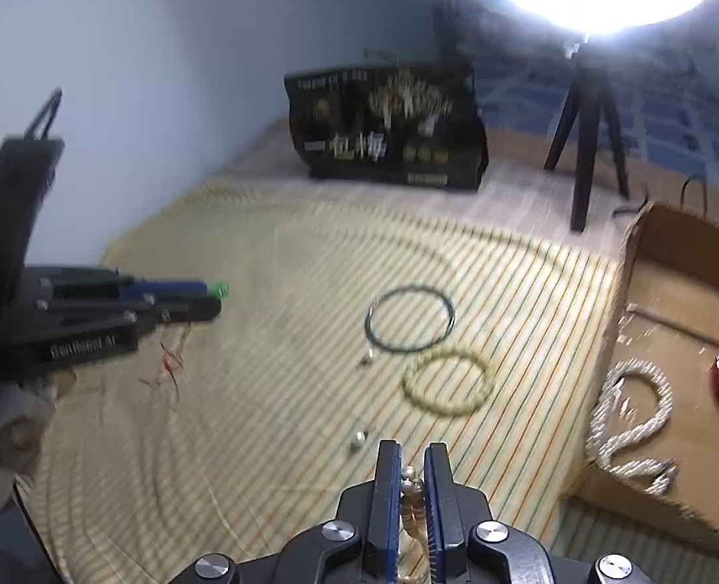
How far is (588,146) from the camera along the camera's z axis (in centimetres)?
33.9

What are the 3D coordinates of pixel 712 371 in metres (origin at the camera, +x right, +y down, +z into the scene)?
(0.260, 0.050, 0.210)

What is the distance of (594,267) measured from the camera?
0.318 m

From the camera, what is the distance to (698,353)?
22.8 cm

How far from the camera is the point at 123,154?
49.4cm

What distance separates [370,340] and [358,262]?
0.096 meters

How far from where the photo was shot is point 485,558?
64 mm

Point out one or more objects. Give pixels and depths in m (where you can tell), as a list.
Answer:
- cardboard box (697, 481): 0.164 m
- pearl strand (631, 415)
- pearl necklace (412, 504)

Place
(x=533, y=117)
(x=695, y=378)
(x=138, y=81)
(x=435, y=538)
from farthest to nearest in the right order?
(x=533, y=117), (x=138, y=81), (x=695, y=378), (x=435, y=538)

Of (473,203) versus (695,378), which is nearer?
(695,378)

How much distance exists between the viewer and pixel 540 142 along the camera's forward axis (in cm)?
51.3

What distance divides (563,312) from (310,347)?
0.669ft

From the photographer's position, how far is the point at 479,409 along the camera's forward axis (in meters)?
0.249

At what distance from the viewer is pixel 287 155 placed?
2.005 feet

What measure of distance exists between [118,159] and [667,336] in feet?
2.220

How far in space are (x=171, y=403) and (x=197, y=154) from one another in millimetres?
447

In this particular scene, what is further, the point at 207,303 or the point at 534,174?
the point at 534,174

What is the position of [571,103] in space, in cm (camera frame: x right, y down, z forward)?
(22.0, -21.5, 36.2)
